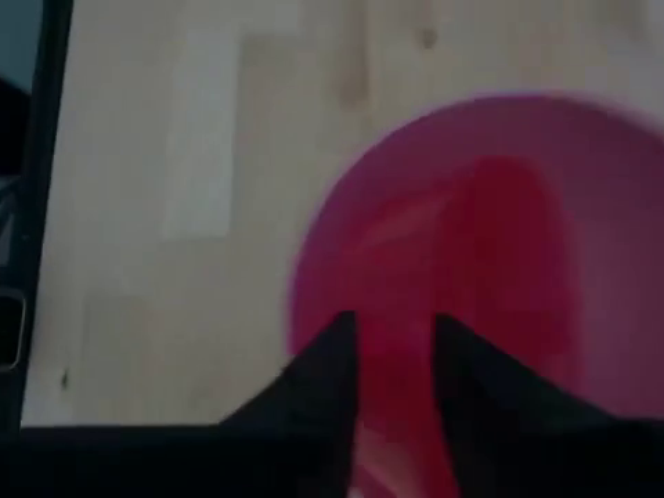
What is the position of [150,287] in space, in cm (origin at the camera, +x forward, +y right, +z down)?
(27.2, -10.9, 2.3)

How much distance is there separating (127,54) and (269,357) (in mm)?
222

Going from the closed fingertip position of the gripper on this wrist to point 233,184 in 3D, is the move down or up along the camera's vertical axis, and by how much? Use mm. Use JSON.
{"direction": "up", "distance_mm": 58}

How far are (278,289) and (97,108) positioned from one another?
0.566 feet

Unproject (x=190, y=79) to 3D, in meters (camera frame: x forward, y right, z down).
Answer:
(0.296, -0.093, -0.111)

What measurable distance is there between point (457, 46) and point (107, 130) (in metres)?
0.23

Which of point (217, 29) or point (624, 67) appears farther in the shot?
point (217, 29)

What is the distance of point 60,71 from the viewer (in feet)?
1.00

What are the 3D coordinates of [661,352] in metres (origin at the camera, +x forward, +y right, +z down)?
(0.132, 0.100, 0.031)

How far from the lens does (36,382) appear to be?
0.27 meters

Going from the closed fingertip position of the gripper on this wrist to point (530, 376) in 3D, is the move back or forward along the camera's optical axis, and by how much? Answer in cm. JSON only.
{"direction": "back", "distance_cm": 4.0}

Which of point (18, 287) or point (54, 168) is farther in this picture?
point (54, 168)

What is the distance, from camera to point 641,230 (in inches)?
5.49

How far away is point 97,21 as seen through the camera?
31.2cm

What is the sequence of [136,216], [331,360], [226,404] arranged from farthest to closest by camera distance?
[136,216], [226,404], [331,360]

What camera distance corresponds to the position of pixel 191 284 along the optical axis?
0.27 metres

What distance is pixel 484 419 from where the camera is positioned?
6.9 cm

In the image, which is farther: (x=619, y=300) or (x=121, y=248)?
(x=121, y=248)

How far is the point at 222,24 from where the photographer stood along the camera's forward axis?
302mm

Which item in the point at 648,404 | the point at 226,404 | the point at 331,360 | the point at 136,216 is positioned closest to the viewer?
the point at 331,360

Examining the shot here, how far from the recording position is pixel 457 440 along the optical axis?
82 millimetres

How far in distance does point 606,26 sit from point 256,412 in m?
0.33

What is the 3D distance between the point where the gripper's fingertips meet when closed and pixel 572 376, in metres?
0.07

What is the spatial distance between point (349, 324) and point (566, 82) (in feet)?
0.84

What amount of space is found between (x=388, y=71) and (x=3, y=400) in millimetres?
301

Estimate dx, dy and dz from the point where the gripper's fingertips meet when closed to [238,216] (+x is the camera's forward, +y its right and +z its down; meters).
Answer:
(0.166, -0.070, -0.039)

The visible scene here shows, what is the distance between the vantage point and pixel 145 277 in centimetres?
27.3
